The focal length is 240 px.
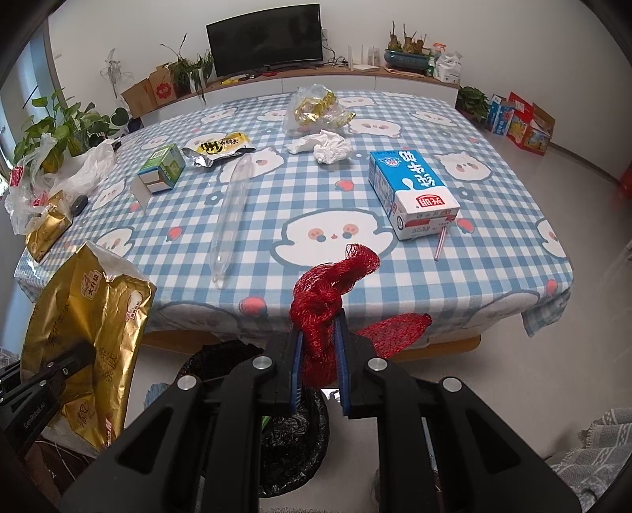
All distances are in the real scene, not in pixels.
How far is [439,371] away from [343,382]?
0.65 metres

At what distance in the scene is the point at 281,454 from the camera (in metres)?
0.39

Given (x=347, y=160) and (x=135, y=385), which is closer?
(x=347, y=160)

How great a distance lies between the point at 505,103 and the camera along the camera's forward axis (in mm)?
1210

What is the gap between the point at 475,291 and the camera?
20.4 cm

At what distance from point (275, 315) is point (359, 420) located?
48.7 centimetres

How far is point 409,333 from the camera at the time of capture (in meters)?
0.11

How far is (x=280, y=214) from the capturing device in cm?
27.3

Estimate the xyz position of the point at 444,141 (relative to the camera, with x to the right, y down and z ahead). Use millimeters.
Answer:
(227, -214, 374)

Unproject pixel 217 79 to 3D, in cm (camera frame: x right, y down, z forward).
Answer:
(-73.8, -125.3, 126.7)

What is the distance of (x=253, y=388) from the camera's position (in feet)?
0.20

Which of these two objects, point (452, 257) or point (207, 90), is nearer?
point (452, 257)

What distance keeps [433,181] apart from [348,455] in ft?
2.04

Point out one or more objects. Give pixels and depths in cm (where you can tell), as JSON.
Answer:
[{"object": "black bag", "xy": [288, 434], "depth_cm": 48.5}, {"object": "green carton", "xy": [162, 170], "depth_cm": 29.7}, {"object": "yellow snack packet", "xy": [221, 148], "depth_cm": 36.8}, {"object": "blue milk carton", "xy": [411, 197], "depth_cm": 22.2}, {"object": "red mesh net", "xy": [328, 308]}, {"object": "blue checked tablecloth", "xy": [316, 205], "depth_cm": 27.9}]

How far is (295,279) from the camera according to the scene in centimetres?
22.3

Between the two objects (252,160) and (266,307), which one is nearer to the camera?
(266,307)

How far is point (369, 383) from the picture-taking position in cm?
6.8

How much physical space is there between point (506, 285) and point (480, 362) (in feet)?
1.73
